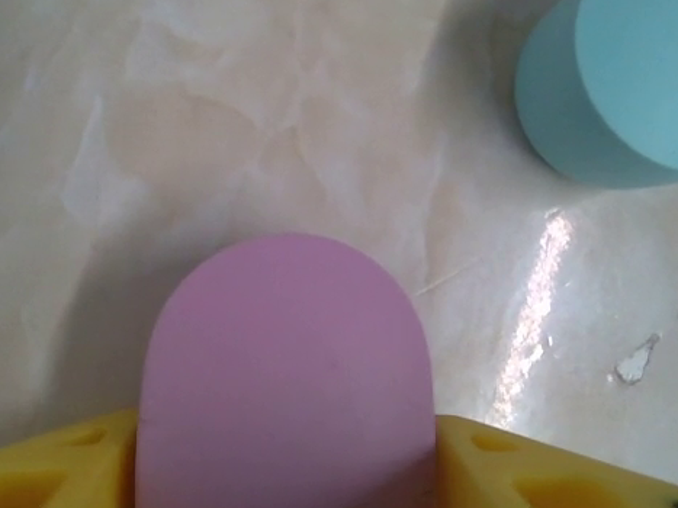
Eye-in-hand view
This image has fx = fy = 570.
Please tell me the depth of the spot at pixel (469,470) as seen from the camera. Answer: 0.071 m
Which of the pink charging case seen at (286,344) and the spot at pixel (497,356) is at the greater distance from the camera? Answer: The spot at pixel (497,356)
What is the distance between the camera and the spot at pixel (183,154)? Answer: 0.099 m
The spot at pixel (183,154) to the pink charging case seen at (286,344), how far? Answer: 0.043 m
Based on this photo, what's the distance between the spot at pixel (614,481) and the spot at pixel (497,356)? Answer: 0.041 m
